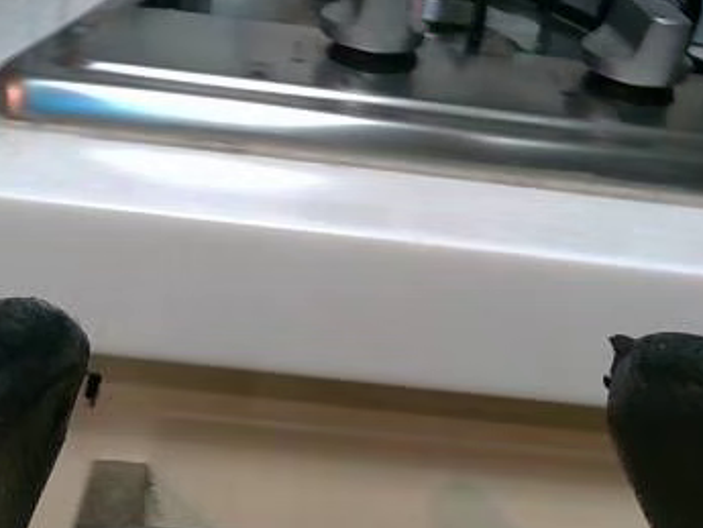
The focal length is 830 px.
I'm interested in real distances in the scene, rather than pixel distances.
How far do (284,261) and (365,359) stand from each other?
29 millimetres

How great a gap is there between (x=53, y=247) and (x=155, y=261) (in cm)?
2.2

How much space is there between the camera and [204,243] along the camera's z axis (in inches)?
6.75

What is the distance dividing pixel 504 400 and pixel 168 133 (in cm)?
10.7

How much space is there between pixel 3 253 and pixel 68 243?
1.4 centimetres

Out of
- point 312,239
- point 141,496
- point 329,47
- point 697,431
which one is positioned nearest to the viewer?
point 697,431

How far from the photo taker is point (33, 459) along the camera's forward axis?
0.284ft

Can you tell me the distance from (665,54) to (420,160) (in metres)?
0.08

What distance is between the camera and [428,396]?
0.20 metres

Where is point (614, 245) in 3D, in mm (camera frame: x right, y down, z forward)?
(57, -4, 187)

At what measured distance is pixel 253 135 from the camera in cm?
21.1

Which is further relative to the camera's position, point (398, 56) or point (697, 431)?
point (398, 56)

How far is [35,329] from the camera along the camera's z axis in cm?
8.9

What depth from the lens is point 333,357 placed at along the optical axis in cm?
18.2

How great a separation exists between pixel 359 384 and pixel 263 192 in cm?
5.1

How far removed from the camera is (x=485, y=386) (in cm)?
18.6

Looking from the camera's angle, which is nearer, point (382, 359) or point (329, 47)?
point (382, 359)

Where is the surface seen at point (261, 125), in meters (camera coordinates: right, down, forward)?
(-0.023, -0.036, 0.212)

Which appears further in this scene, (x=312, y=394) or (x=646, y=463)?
(x=312, y=394)

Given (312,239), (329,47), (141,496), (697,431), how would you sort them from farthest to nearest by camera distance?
1. (329,47)
2. (141,496)
3. (312,239)
4. (697,431)

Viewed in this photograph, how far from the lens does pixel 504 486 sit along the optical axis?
0.695 ft

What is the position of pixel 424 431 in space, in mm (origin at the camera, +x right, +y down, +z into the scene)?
(18, 41, 204)

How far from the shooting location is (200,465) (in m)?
0.21
